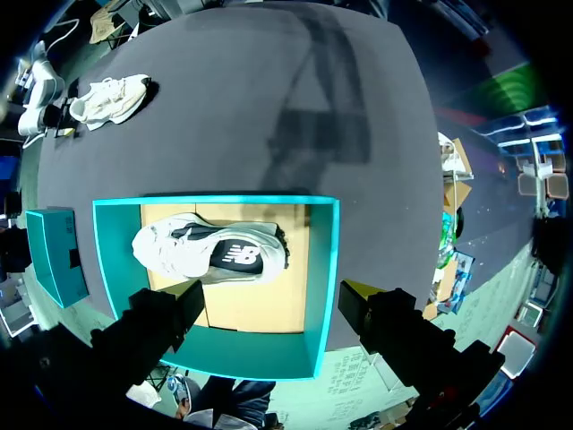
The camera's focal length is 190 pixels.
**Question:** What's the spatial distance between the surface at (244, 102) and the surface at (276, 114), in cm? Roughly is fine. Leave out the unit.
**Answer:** 7

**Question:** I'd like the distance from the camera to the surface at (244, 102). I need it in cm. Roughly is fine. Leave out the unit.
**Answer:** 32

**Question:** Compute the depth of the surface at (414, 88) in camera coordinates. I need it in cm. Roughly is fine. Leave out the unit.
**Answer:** 32

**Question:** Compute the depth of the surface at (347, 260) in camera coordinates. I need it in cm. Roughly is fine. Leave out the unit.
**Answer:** 35

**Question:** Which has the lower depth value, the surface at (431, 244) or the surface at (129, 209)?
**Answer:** surface at (129, 209)

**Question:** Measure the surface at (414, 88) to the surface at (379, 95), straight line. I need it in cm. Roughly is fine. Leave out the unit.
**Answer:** 15

